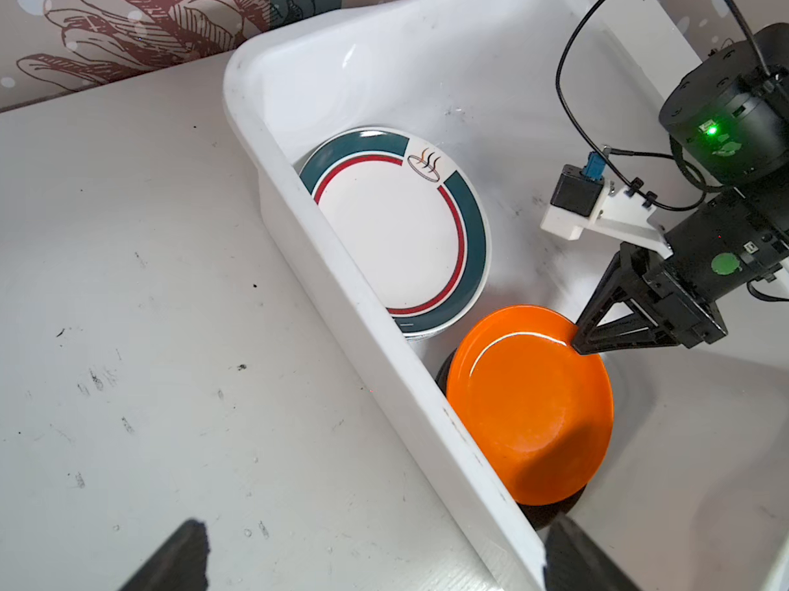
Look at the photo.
Q1. Which way is the orange plate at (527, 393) from the fingertips, left or right, and how far?
A1. I need to move sideways to line up with the orange plate, and the move is 14cm to the right.

Q2. How much reach is still needed along the approach axis to get level with the orange plate?
A2. The axial distance from the jaws to the orange plate is 24cm.

